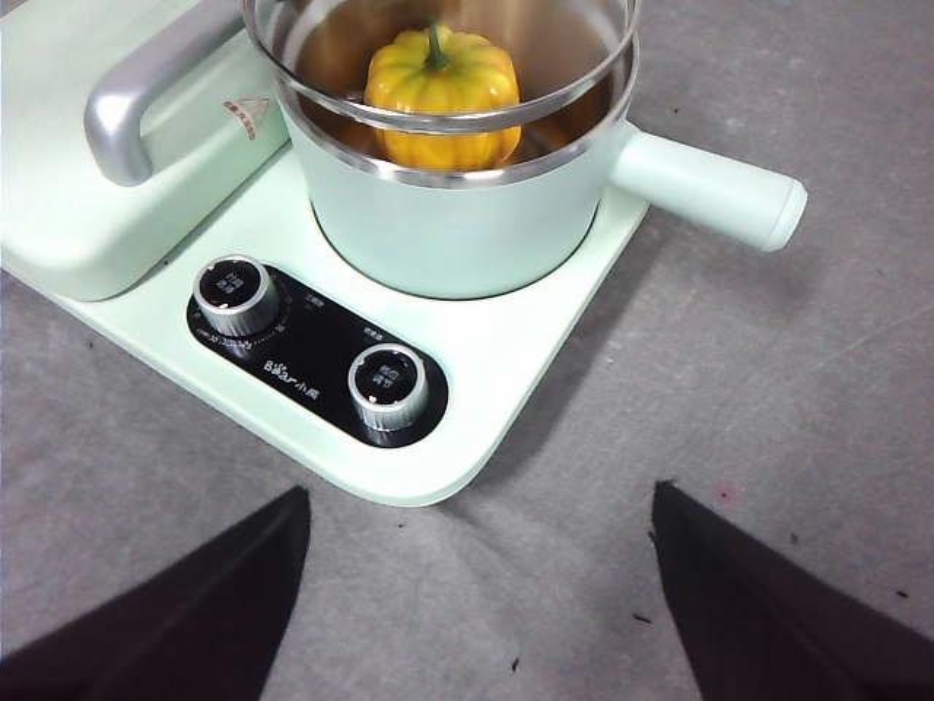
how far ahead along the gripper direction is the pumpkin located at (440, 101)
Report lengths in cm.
23.1
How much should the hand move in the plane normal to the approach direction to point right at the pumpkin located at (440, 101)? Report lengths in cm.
left 1.9, up 6.8
